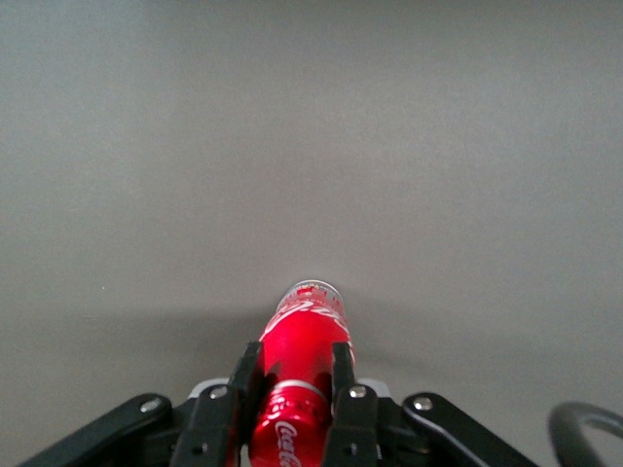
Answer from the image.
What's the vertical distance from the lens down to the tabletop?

30.1 centimeters

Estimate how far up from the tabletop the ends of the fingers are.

14.8 centimeters

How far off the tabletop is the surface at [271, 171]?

0.0 centimeters

